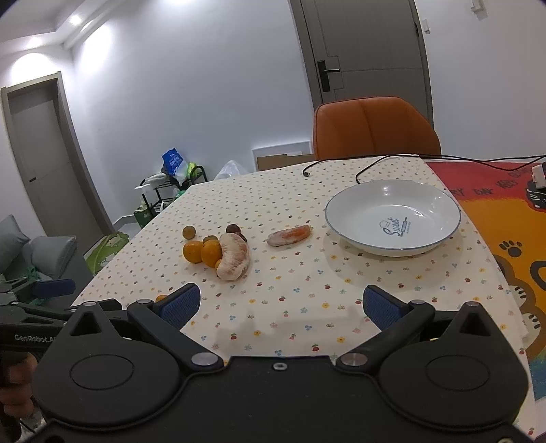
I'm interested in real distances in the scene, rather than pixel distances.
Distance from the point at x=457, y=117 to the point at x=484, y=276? About 1.390 metres
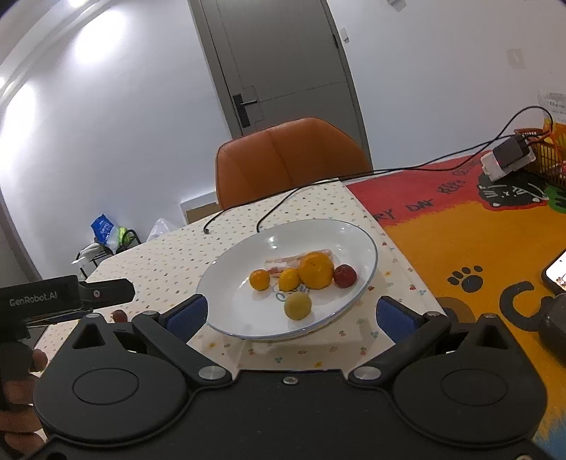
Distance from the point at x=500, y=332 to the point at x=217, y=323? About 0.237 metres
